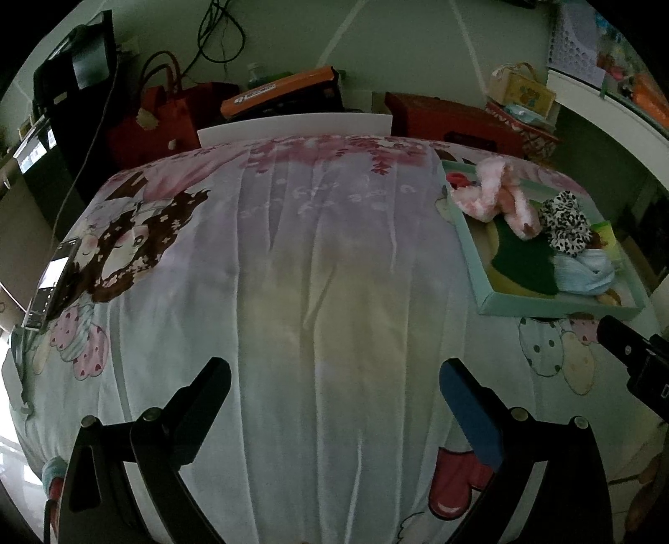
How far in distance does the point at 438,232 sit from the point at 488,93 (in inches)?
29.33

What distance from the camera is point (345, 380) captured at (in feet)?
0.532

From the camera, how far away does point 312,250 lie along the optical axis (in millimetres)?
234

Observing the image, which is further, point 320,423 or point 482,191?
point 482,191

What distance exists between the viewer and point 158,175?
367mm

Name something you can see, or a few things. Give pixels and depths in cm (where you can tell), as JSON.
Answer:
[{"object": "orange box", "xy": [279, 89], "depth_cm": 37.5}, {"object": "tray", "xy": [543, 308], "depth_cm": 17.2}, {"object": "phone", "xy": [51, 285]}]

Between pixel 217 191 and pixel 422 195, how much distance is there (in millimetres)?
270

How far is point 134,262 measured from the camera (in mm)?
233

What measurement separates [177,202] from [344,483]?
0.374 metres

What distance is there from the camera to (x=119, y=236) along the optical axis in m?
0.264

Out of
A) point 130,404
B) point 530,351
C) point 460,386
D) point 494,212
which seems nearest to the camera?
point 460,386

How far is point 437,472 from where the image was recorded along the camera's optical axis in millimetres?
120

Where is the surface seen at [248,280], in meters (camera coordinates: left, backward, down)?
(0.073, -0.212, -0.006)

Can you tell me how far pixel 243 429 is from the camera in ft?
0.460

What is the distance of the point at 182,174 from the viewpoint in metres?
0.356

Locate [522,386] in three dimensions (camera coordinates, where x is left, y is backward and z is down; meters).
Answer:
(-0.147, -0.148, 0.077)

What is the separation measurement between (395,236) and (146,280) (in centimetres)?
26.1

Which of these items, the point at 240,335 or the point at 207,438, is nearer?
the point at 207,438
